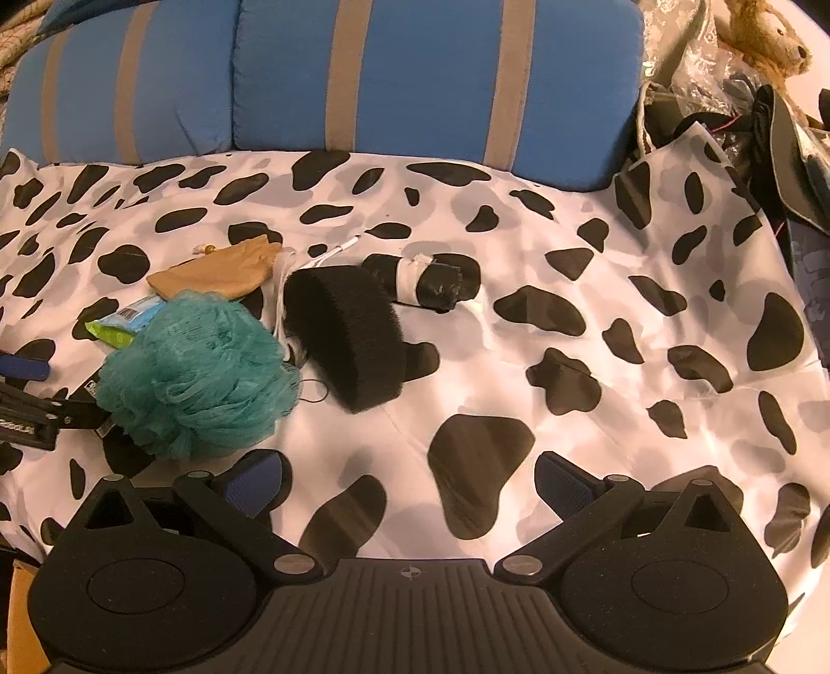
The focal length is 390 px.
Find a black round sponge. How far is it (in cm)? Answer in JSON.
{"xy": [347, 326], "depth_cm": 23.9}
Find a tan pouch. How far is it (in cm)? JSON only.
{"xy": [232, 272], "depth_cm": 32.1}
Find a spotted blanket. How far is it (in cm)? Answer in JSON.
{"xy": [629, 331], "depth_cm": 33.7}
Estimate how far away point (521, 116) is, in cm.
41.9
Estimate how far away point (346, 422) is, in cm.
26.2
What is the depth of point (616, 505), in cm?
7.4
